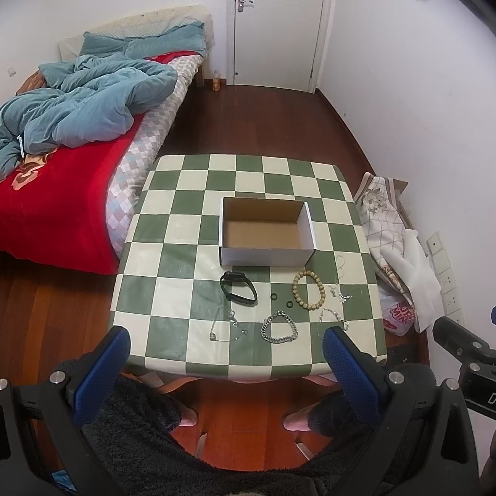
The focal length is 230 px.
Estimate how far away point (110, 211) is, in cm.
55.2
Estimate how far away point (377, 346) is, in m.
0.388
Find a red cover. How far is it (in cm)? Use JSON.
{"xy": [44, 214], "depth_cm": 53.5}
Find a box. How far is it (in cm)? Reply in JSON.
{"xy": [260, 231], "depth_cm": 51.4}
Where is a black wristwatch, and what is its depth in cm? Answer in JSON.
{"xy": [228, 277], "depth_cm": 44.6}
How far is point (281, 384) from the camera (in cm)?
74.6
